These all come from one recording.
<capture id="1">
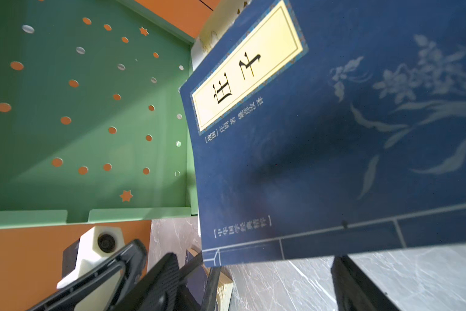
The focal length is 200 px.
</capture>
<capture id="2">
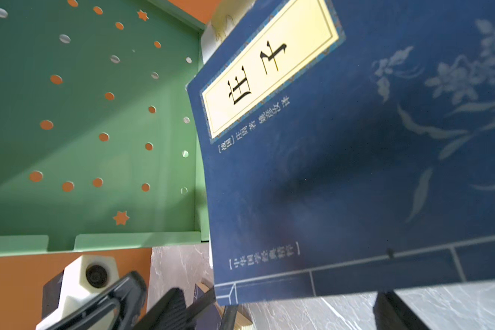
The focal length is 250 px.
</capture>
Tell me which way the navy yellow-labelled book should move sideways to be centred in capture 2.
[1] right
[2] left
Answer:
[2] left
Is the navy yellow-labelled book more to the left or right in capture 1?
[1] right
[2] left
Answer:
[1] right
